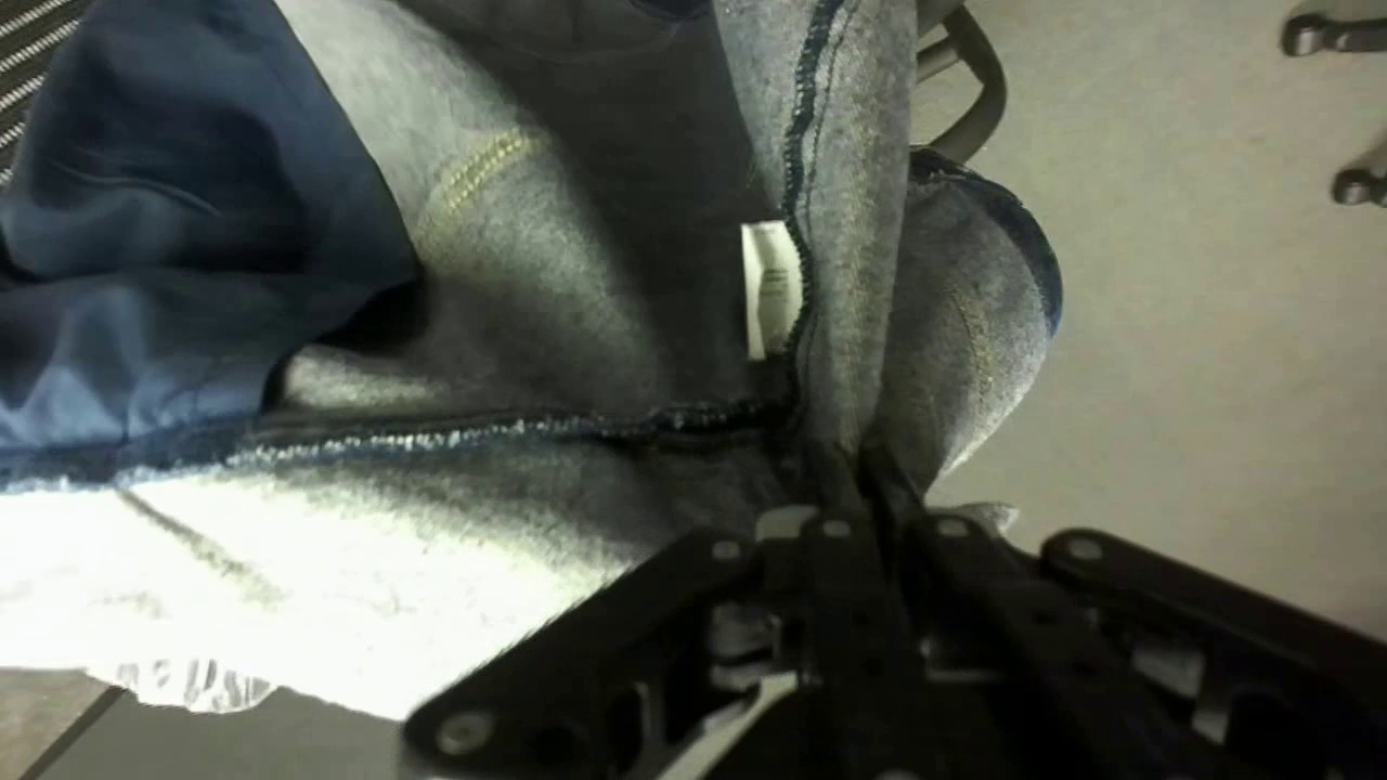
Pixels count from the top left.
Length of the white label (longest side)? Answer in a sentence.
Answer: It measures roughly 2.9 centimetres.
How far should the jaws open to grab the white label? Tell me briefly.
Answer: Something like 1.3 centimetres.
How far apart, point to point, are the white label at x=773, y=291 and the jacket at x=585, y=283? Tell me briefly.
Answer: Somewhere around 4.3 centimetres.
